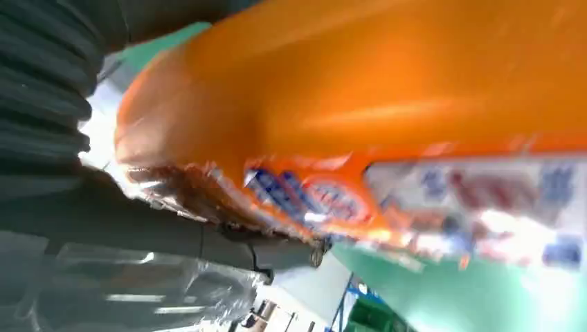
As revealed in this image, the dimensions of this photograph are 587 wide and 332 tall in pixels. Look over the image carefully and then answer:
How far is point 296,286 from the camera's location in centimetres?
112.3

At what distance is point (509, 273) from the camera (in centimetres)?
18.5

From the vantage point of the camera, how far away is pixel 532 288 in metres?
0.188

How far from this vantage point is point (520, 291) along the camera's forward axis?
199mm

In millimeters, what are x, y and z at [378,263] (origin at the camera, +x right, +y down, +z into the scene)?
(81, 90, 282)

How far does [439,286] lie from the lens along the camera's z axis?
0.257 m

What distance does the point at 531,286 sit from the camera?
186 mm

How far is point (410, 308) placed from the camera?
365mm

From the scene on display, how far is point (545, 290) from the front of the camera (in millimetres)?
183

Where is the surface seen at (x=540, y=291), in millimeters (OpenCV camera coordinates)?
(155, 78, 186)

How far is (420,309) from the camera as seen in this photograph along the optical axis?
13.65 inches

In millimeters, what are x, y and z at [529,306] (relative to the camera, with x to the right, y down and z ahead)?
(167, 98, 209)
